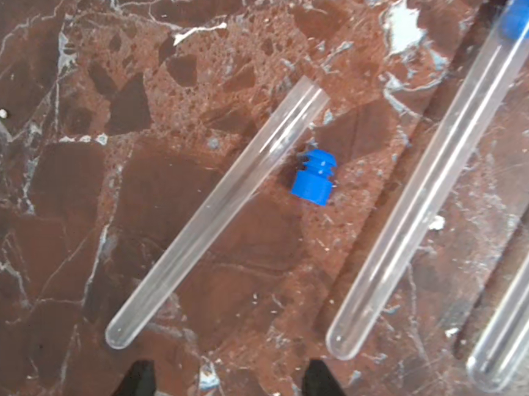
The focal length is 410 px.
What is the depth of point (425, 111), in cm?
17.2
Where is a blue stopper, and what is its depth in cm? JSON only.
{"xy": [314, 187], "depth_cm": 17.0}
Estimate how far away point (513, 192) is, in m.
0.16
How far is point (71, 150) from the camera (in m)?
0.21
